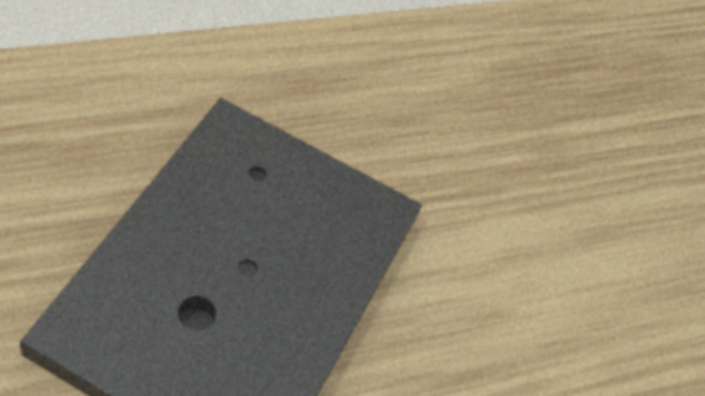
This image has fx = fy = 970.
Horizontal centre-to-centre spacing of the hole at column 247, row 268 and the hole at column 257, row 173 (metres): 0.05
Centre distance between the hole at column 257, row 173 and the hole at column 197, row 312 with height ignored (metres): 0.08
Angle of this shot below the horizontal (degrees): 53
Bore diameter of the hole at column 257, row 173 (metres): 0.01
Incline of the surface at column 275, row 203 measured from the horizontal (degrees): 0
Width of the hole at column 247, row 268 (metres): 0.01
